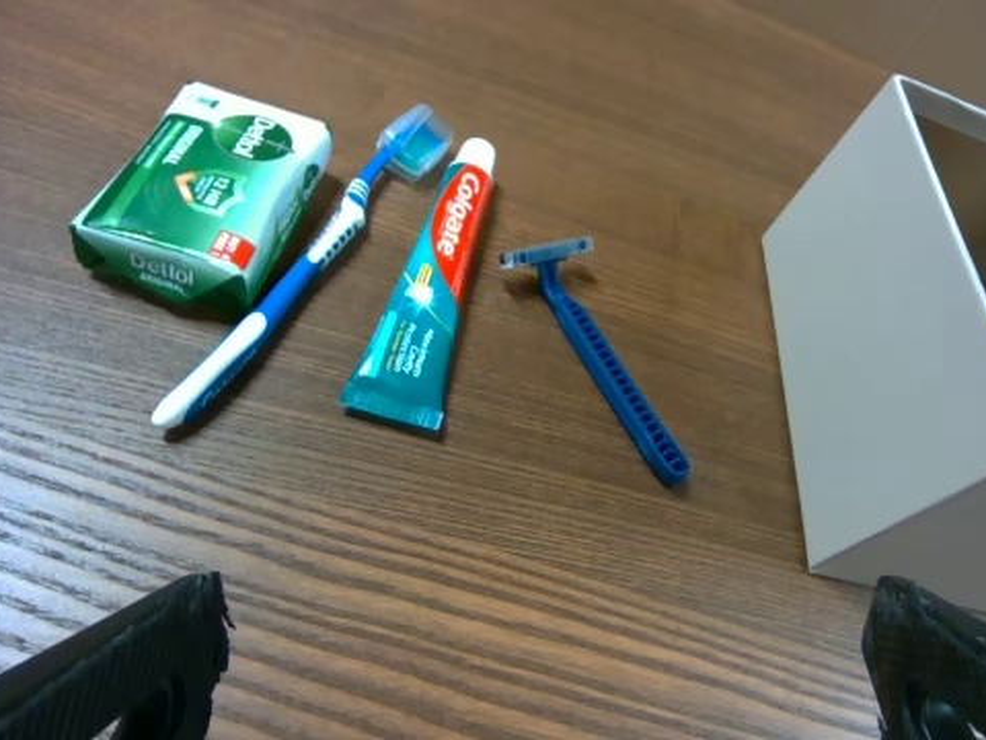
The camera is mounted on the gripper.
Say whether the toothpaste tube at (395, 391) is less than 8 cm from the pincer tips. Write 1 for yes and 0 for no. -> 0
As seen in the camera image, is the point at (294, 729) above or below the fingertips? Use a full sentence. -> In the camera image, the point at (294, 729) is below the fingertips.
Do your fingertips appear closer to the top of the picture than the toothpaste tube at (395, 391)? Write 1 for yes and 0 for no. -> 0.
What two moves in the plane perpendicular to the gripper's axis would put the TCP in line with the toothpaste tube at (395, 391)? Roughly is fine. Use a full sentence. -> In the end effector's frame, pointing the fingers straight at the toothpaste tube at (395, 391) calls for a shift of 5 cm to the left and 3 cm down.
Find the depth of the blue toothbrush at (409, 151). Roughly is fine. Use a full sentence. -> In camera coordinates, the blue toothbrush at (409, 151) has a depth of 29 cm.
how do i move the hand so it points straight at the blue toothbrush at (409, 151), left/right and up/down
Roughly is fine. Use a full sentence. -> Depth aside, aligning with the blue toothbrush at (409, 151) needs a move of 6 cm to the left and 3 cm up.
